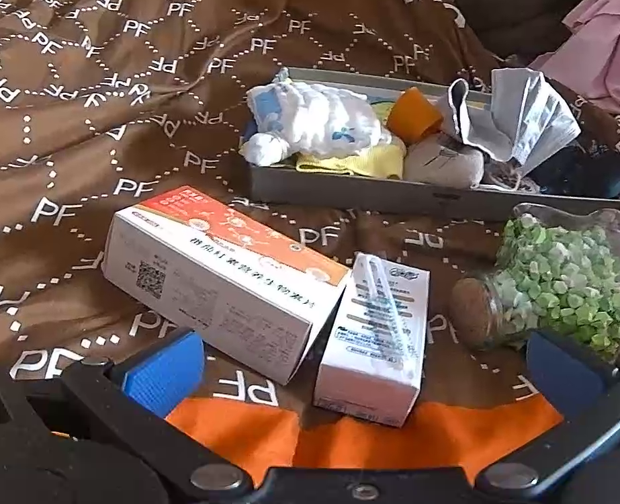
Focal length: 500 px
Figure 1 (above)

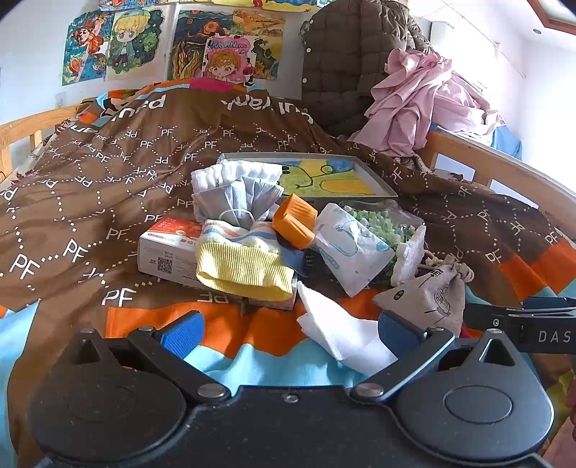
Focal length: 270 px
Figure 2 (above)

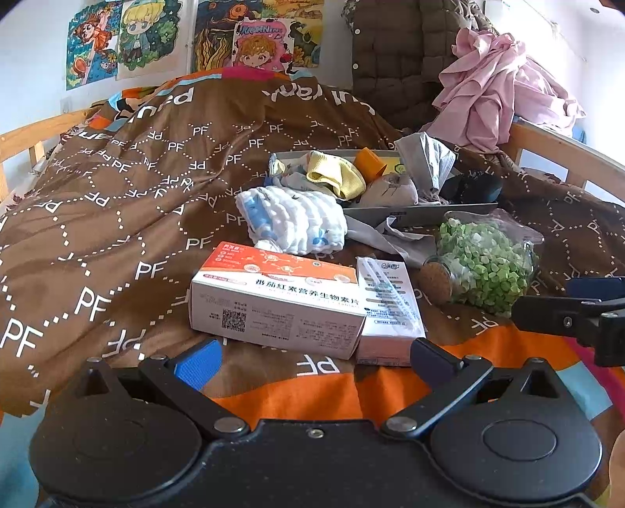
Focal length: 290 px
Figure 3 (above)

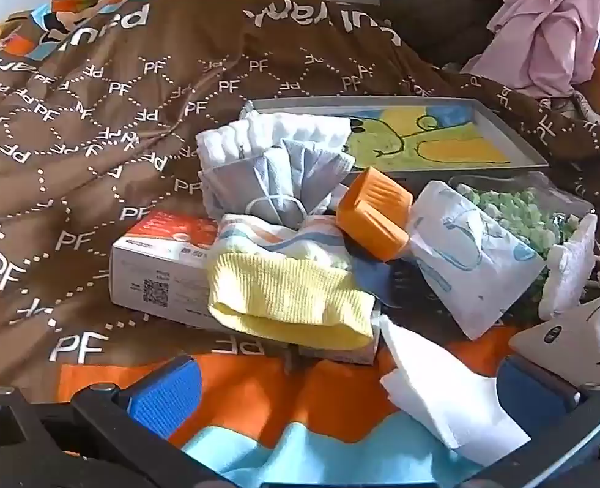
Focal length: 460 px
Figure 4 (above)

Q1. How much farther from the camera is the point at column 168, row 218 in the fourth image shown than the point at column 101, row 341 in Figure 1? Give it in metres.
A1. 0.101

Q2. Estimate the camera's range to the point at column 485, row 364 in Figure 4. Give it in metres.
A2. 0.274

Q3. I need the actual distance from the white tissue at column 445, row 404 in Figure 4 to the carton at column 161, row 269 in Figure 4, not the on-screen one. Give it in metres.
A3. 0.191

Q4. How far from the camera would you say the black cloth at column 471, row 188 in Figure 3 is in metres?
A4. 0.441

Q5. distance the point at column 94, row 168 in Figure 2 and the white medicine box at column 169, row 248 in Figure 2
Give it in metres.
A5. 0.333

